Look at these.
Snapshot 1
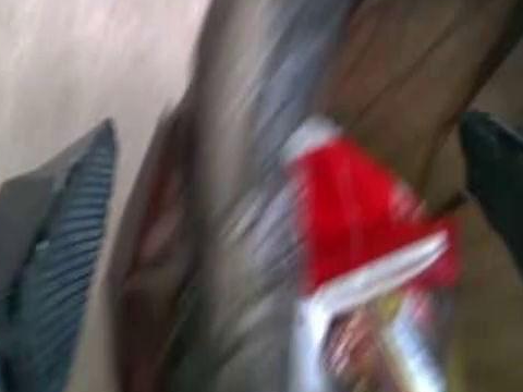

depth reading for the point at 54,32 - 357 millimeters
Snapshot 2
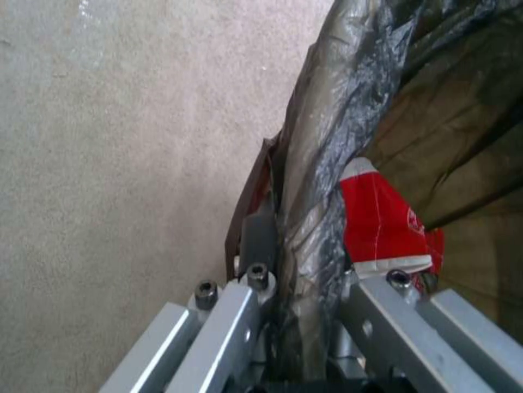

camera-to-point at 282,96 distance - 470 millimeters
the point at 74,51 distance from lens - 340 millimeters
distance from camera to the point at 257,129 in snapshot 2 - 434 millimeters
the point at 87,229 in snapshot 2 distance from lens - 311 millimeters
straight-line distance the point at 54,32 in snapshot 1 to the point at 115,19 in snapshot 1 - 45 millimeters
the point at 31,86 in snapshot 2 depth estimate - 312 millimeters
